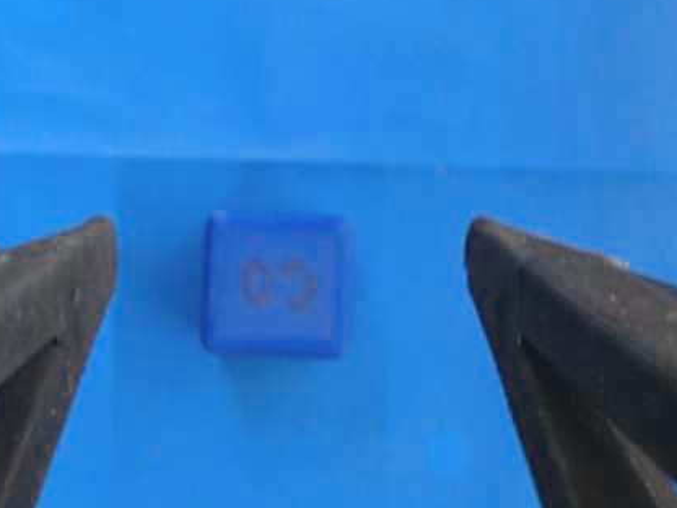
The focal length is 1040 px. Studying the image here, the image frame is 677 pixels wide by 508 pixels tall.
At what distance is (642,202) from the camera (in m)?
0.328

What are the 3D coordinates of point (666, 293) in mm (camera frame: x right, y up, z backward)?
(37, -4, -121)

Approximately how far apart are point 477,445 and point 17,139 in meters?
0.170

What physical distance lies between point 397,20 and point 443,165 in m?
0.048

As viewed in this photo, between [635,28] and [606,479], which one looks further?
[635,28]

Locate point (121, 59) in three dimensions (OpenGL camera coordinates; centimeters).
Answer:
(-6.7, 6.0, -31.6)

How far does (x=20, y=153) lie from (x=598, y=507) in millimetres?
235

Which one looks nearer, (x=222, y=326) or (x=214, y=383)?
(x=222, y=326)

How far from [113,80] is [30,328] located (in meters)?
0.202

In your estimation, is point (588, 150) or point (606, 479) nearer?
point (606, 479)

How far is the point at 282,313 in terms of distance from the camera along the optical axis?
0.277 metres

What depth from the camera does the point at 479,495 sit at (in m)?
0.323

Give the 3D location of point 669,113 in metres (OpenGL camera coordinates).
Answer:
(0.103, 0.044, -0.329)

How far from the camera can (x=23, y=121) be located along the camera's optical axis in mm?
314

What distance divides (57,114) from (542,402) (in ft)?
0.718

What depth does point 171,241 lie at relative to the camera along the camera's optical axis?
1.040 feet

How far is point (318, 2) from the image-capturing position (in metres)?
0.321

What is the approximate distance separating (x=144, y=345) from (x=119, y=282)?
21mm

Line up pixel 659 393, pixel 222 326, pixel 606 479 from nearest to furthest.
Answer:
pixel 659 393 → pixel 606 479 → pixel 222 326

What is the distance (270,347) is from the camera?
0.278m

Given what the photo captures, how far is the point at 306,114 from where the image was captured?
1.051ft

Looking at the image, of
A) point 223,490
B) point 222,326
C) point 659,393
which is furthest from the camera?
point 223,490

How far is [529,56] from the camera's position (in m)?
0.326
